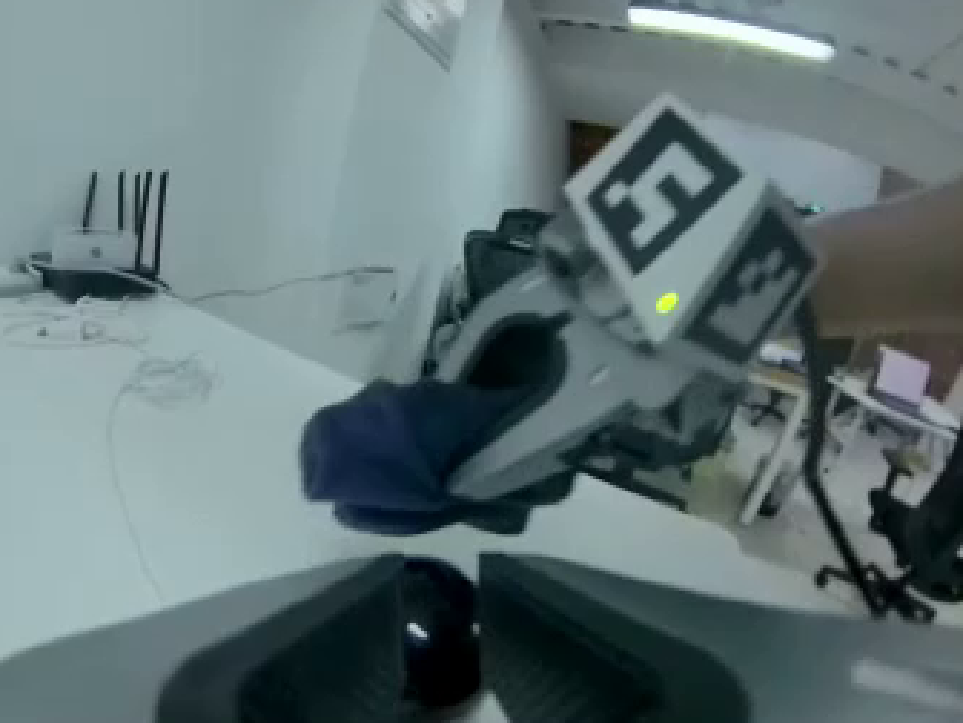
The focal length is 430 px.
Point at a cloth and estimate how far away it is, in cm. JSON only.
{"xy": [382, 454], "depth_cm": 17.5}
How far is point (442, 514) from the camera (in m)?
0.19
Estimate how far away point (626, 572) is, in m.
0.30
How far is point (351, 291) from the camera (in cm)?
136.1
